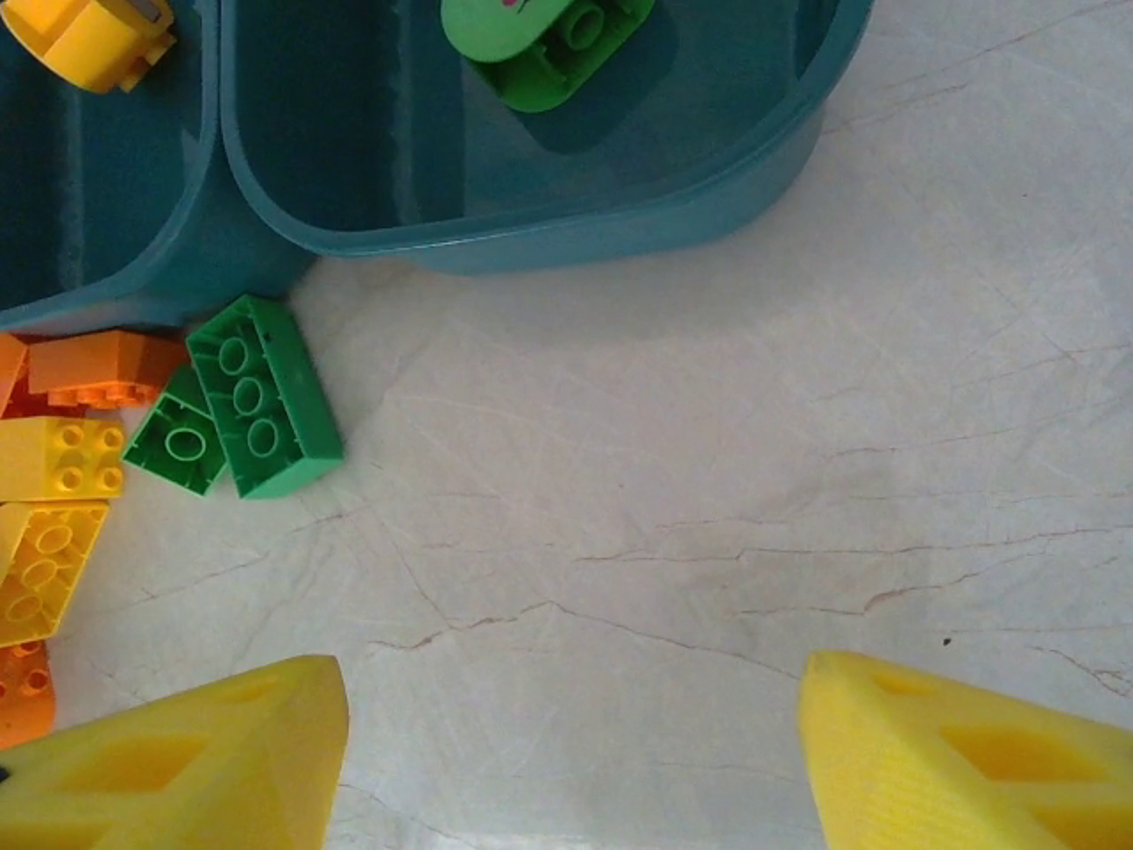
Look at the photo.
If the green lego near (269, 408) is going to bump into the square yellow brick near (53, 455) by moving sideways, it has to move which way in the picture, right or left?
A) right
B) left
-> B)
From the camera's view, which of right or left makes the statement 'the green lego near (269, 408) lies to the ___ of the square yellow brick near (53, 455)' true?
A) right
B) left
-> A)
